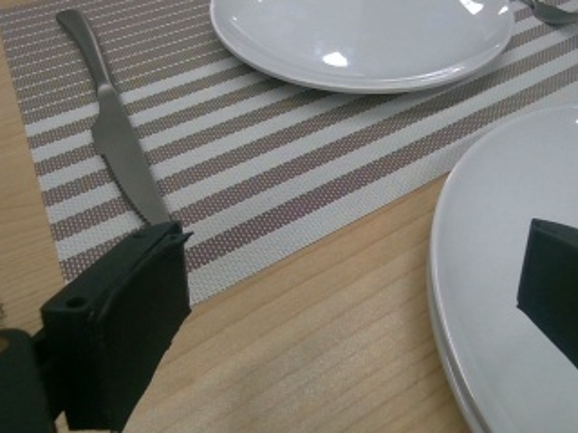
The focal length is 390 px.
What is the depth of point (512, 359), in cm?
13.0
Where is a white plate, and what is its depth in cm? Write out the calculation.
Position in the image: (340, 46)
Opposite edges: (228, 46), (503, 46)
Size in the image = 503 - 228 = 275 px
Actual size ~ 16.2 cm
Distance from the camera = focal length * actual size / size in the image = 390 * 16.2 / 275 = 23.0 cm
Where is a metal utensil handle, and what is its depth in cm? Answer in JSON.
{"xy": [98, 69], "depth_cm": 23.7}
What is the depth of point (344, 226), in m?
0.177
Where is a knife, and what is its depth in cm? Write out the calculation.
Position in the image: (118, 145)
Opposite edges: (92, 125), (126, 112)
Size in the image = sqrt((126 - 92)**2 + (125 - 112)**2) = 36 px
Actual size ~ 1.9 cm
Distance from the camera = focal length * actual size / size in the image = 390 * 1.9 / 36 = 20.6 cm
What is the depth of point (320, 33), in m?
0.264
